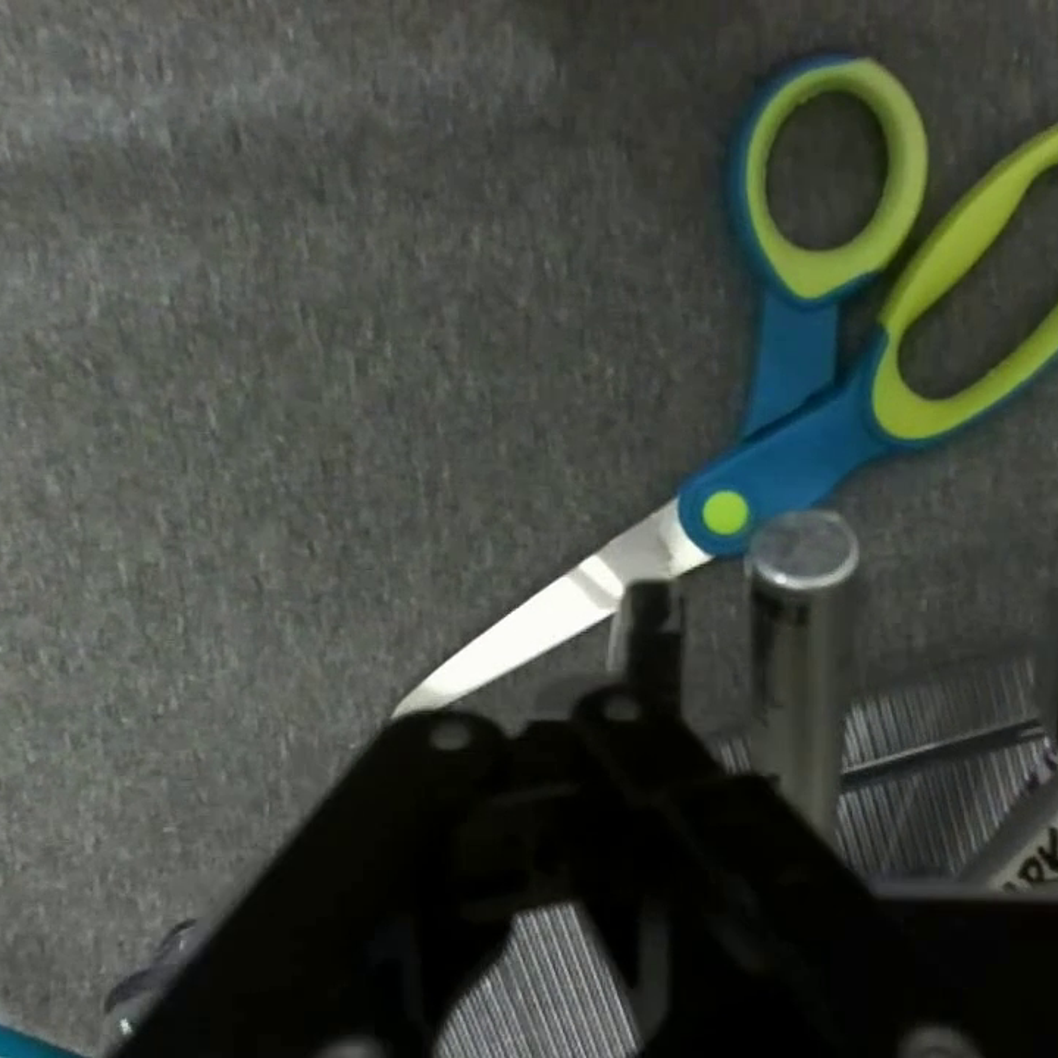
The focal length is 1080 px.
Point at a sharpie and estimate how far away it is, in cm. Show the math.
Location: (804, 648)
Edge pixels: (752, 671), (847, 678)
Span in pixels = √((847 − 752)² + (678 − 671)²) = 95 px
True span ≈ 1.4 cm
Depth = focal length × true span / span in pixels = 1080 × 1.4 / 95 = 15.9 cm
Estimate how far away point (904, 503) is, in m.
0.252
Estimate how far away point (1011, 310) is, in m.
0.239
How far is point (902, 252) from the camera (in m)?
0.236
